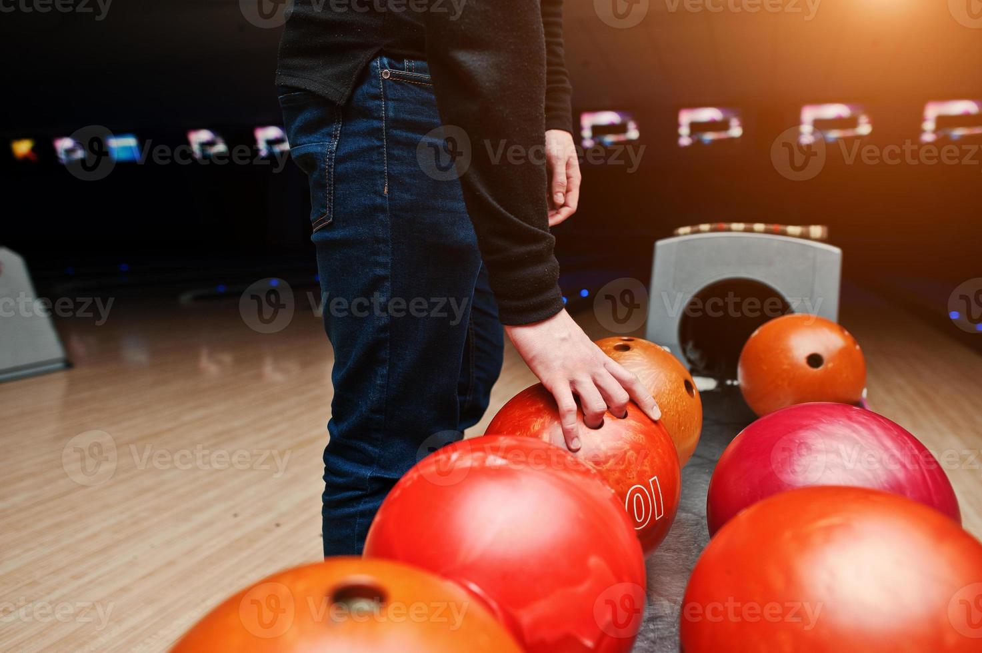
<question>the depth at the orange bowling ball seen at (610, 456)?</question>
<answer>About 90.9 cm.</answer>
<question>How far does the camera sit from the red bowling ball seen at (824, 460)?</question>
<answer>Looks like 90.9 cm.</answer>
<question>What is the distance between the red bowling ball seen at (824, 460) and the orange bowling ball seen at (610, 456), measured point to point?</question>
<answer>21.3 cm or so.</answer>
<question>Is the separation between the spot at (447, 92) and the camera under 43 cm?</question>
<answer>No</answer>
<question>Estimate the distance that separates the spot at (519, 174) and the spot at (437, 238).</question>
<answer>Somewhere around 15.8 cm.</answer>
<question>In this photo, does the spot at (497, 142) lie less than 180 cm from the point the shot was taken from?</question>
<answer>Yes</answer>
